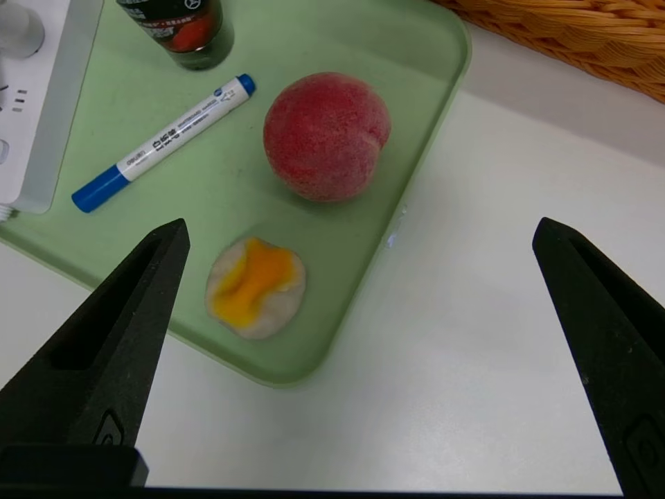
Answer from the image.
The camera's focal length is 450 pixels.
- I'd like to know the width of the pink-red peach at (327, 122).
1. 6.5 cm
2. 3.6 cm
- 1
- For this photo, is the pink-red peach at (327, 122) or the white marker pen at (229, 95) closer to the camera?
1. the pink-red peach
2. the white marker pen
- 1
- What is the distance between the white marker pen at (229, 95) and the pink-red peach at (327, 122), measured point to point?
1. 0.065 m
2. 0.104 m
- 2
